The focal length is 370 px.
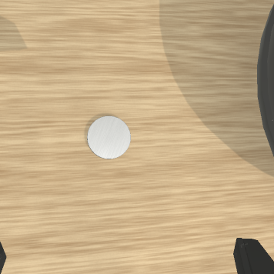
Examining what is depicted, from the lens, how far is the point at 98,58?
211 millimetres

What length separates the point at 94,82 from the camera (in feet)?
0.685

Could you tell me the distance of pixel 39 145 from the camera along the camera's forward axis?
0.200 metres

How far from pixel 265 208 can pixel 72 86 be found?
134 millimetres

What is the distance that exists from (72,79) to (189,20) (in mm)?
80

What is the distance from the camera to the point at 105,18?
0.214 meters

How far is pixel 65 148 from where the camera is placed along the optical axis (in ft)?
0.664

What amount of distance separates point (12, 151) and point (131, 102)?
0.229 ft

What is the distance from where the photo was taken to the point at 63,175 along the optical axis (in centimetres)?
20.1

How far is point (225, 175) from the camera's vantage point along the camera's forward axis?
0.215 meters

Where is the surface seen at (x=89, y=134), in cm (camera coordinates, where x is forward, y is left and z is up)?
(20.3, 2.6, 0.1)

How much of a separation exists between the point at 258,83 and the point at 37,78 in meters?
0.117

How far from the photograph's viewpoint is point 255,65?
226 millimetres

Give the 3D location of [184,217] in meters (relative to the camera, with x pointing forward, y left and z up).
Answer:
(0.209, -0.027, -0.046)

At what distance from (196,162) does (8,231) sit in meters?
0.108

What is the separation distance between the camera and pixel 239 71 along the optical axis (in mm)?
224

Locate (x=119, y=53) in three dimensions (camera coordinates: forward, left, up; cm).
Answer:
(21.3, 1.0, 4.8)
